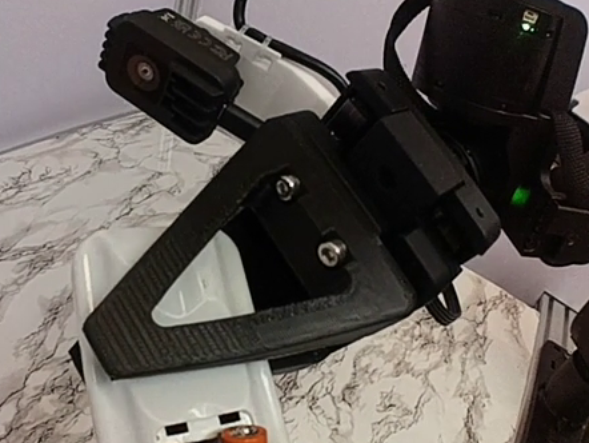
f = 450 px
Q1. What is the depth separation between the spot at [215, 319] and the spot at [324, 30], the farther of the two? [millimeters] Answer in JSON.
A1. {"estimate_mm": 528}

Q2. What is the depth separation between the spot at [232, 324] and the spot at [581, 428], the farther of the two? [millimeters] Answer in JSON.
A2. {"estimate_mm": 265}

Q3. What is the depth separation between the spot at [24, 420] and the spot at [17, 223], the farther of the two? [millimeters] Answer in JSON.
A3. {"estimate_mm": 167}

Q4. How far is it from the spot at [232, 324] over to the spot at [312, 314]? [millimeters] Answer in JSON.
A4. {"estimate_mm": 20}

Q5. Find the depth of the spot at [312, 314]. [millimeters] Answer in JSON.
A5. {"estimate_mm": 108}

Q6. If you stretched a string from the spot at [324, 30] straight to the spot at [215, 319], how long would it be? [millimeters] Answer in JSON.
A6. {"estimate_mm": 617}

